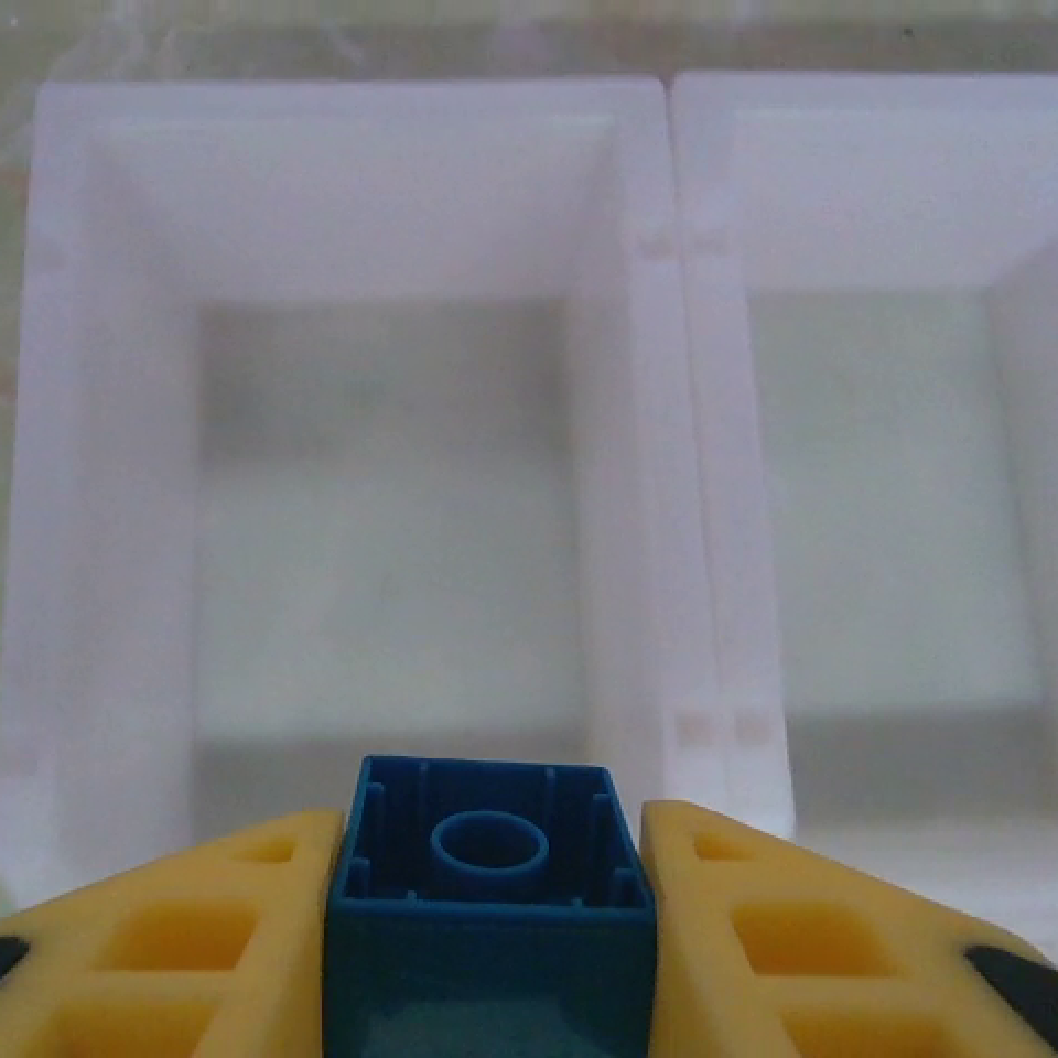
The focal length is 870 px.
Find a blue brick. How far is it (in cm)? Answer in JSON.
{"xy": [488, 907], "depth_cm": 6.5}
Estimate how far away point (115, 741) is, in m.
0.166
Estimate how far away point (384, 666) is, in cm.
22.1
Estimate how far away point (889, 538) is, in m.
0.231
